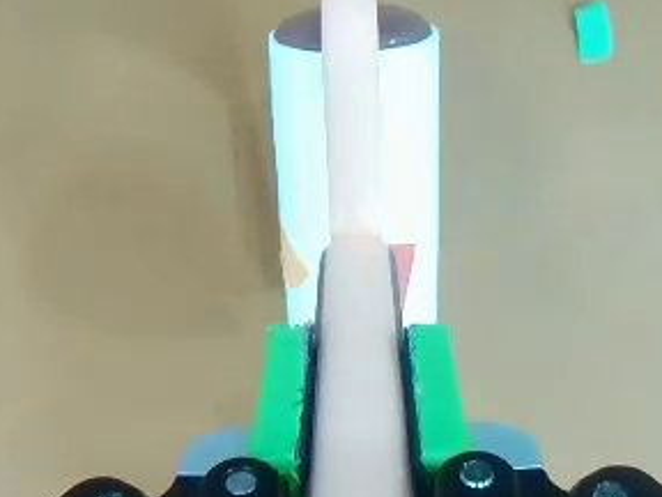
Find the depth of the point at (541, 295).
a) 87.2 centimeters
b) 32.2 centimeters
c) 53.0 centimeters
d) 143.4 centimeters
b
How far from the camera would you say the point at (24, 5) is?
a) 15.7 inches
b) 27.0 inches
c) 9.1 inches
c
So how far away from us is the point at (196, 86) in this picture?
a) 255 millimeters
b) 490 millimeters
a
